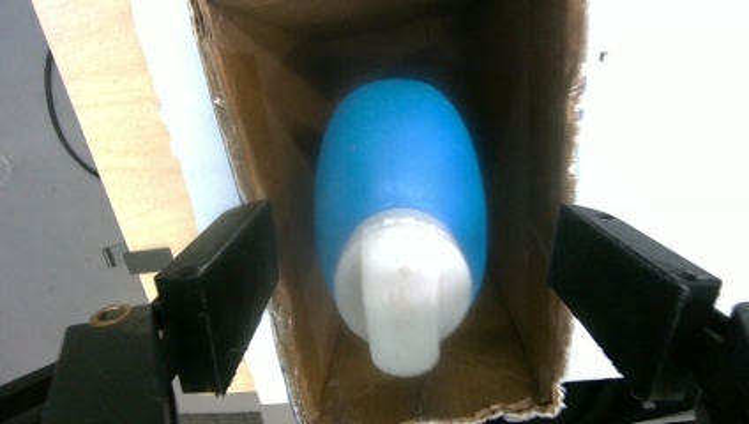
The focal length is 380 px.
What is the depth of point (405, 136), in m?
0.11
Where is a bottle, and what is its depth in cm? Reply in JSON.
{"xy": [398, 186], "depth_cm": 10.1}
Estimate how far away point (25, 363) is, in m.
1.21
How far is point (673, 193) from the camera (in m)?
0.27
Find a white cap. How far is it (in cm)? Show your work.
Position in the image: (401, 272)
Opposite edges: (360, 226), (440, 338)
Apparent size = sqrt((440 - 360)^2 + (338 - 226)^2) = 138 px
Actual size: about 3.1 cm
Depth = focal length * actual size / apparent size = 380 * 3.1 / 138 = 8.5 cm
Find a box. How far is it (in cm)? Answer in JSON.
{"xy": [290, 50], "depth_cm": 17.0}
